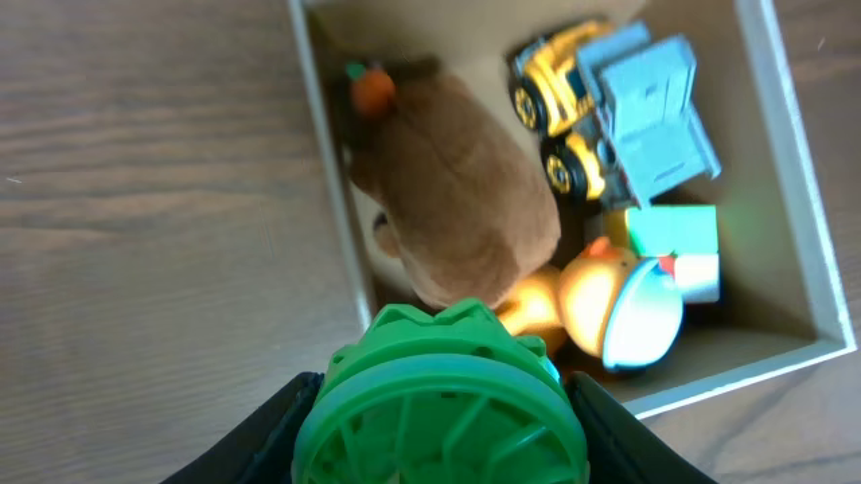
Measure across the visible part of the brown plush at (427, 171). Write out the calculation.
Actual size ≈ 12.0 cm
Opposite edges: (351, 84), (521, 278)
Size in pixels = √((521 − 351)² + (278 − 84)²) = 258 px
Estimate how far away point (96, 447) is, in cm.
23.2
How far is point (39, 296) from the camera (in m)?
0.231
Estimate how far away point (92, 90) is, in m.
0.237
